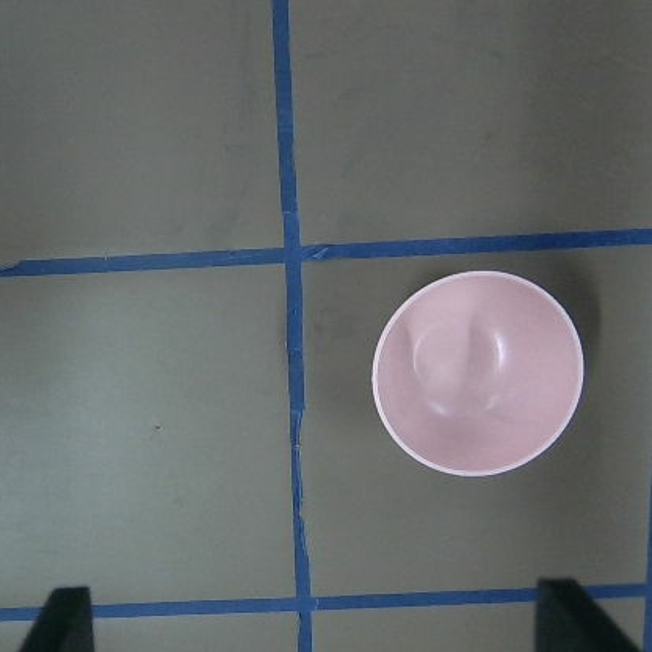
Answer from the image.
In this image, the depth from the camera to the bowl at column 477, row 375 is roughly 18.2 inches.
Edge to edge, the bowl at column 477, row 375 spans 4.8 inches.
